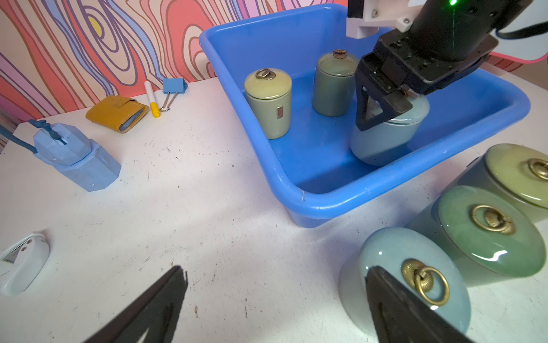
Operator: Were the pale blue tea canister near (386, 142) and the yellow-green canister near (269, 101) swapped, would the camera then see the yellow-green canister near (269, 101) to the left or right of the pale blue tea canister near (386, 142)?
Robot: right
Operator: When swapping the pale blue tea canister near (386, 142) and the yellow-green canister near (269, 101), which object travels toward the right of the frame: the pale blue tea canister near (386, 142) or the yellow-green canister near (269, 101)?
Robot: the yellow-green canister
